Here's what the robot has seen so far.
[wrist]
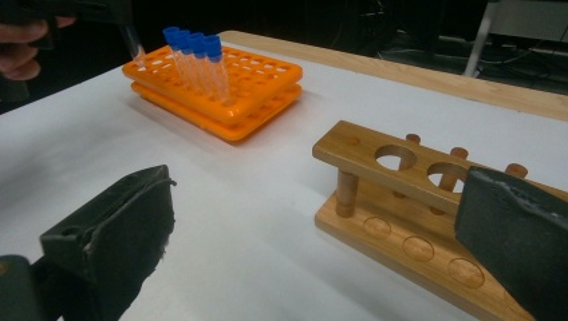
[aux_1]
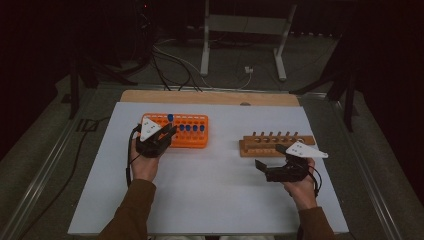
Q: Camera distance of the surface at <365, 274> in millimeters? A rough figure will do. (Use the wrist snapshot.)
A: 203 mm
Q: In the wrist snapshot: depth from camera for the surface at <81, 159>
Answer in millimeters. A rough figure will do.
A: 339 mm
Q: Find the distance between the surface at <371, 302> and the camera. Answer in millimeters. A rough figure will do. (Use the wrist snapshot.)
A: 188 mm
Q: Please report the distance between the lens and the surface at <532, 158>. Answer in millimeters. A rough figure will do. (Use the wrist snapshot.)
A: 265 mm
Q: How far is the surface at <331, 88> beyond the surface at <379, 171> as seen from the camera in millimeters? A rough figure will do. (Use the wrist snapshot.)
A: 239 mm
